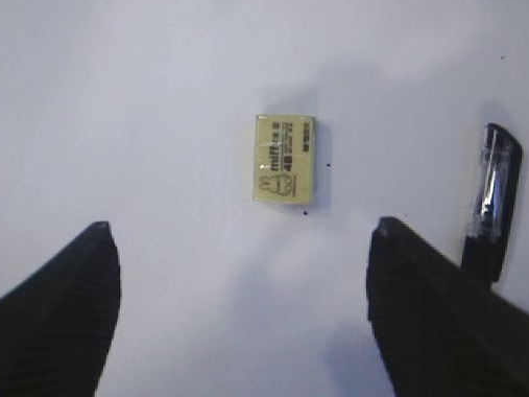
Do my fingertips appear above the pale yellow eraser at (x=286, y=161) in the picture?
no
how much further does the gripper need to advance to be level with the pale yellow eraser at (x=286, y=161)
63 millimetres
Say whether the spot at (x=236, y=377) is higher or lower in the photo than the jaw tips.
lower
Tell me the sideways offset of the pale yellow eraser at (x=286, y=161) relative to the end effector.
right by 18 millimetres
